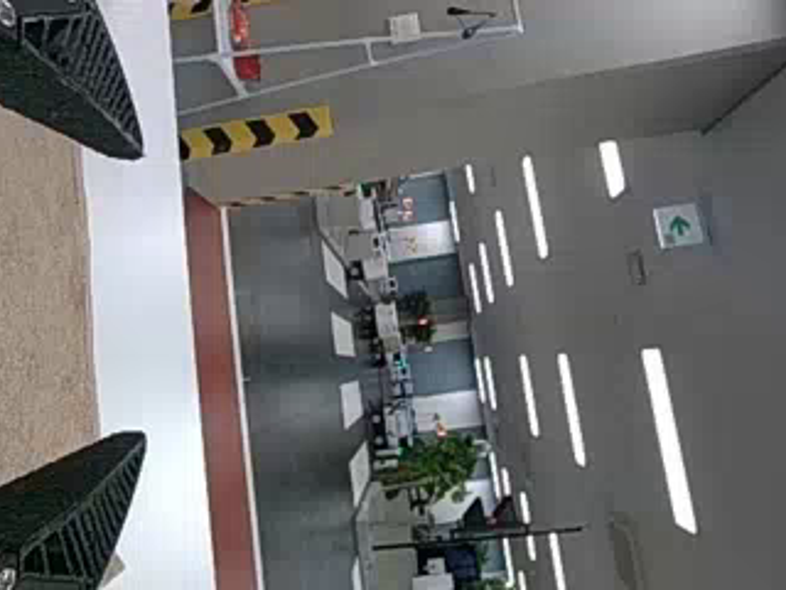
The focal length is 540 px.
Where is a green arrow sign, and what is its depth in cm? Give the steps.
Position in the image: (679, 227)
Opposite edges: (657, 228), (701, 222)
Apparent size = sqrt((701 - 657)^2 + (228 - 222)^2) = 44 px
True size: about 23.3 cm
Distance = focal length * true size / apparent size = 540 * 23.3 / 44 = 286.0 cm
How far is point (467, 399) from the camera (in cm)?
1111.4
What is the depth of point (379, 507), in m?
7.891
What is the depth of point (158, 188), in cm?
50.5
